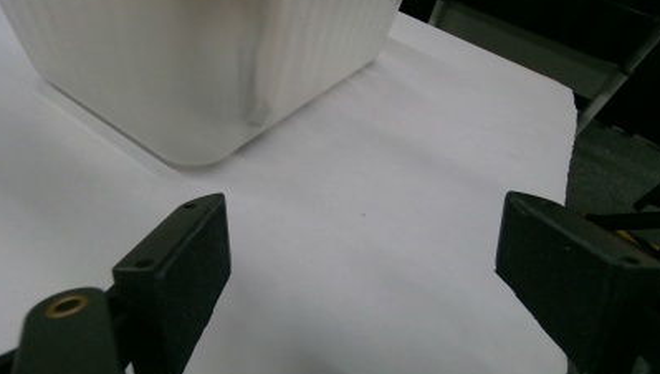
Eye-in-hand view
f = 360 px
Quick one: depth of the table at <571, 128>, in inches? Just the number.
12.2
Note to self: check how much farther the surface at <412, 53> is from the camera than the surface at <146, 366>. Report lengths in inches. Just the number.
11.0
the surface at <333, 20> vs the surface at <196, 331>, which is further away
surface at <333, 20>
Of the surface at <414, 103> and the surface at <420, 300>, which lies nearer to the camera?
surface at <420, 300>
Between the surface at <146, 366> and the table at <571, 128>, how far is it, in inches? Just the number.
14.0
